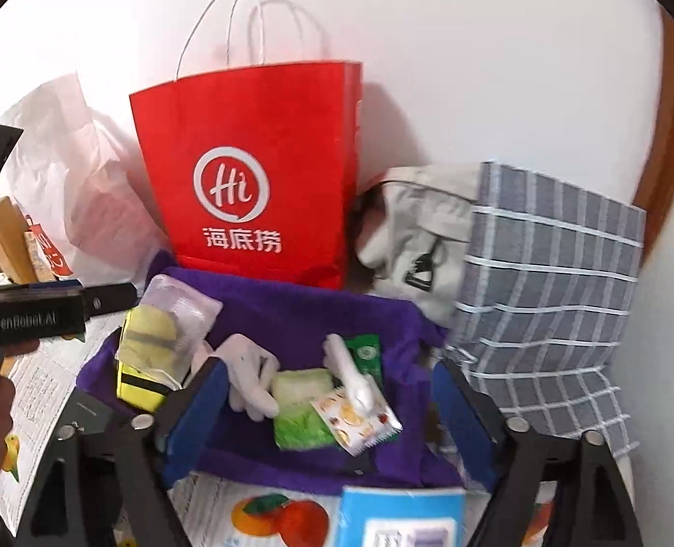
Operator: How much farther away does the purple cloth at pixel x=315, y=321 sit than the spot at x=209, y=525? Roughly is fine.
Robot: Approx. 17 cm.
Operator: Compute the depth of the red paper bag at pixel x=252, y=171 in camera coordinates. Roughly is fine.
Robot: Approx. 26 cm.
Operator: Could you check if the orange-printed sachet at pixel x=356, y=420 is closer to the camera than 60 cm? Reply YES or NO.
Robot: YES.
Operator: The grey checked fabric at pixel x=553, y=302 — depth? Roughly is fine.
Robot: Approx. 24 cm.
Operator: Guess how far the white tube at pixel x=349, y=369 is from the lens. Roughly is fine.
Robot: Approx. 26 cm.
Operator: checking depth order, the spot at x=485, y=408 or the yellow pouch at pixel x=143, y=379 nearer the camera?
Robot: The spot at x=485, y=408.
